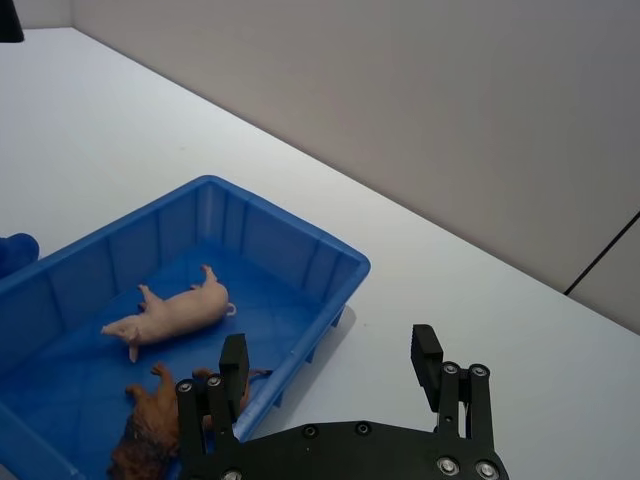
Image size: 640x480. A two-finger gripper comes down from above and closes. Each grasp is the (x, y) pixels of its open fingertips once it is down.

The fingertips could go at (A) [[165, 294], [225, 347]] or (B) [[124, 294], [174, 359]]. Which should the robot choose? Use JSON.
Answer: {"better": "A", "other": "blocked"}

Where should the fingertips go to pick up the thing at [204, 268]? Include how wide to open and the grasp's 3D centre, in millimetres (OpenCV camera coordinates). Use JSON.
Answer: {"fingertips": [[176, 293], [207, 348]], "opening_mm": 61, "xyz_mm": [-102, 64, 319]}

